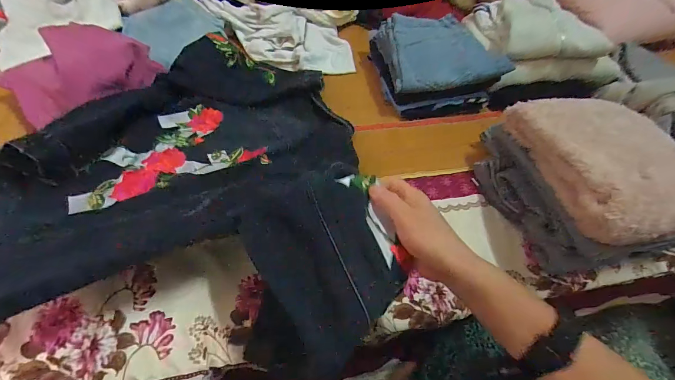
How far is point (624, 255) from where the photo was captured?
1.665 feet

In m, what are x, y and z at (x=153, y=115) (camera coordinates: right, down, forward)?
(-0.331, -0.135, 0.596)

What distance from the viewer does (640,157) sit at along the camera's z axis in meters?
0.47

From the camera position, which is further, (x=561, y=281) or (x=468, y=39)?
(x=468, y=39)

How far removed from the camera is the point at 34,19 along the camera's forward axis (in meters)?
0.73

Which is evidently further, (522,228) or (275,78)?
(275,78)

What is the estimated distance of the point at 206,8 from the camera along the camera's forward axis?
80.2cm

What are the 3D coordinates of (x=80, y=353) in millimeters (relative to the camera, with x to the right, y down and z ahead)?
(-305, 194, 393)

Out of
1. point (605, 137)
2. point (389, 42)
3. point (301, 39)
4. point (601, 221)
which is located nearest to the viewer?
point (601, 221)

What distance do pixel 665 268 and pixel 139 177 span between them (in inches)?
34.49

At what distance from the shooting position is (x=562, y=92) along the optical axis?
70.0 centimetres

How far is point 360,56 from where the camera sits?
845mm

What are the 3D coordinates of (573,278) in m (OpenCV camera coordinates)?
(0.374, 0.140, 0.511)

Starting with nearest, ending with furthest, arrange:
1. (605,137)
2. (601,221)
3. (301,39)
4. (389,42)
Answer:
(601,221)
(605,137)
(389,42)
(301,39)

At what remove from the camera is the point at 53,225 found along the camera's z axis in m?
0.41

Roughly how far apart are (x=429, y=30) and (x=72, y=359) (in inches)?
34.55

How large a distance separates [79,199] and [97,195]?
0.93 inches

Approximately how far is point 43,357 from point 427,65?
0.77 m

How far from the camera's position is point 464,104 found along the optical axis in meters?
0.73

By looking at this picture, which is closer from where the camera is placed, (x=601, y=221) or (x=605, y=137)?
(x=601, y=221)

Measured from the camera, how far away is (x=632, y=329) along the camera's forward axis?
2.997 ft

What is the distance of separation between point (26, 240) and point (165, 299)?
0.17 m

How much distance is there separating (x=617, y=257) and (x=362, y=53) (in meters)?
0.68
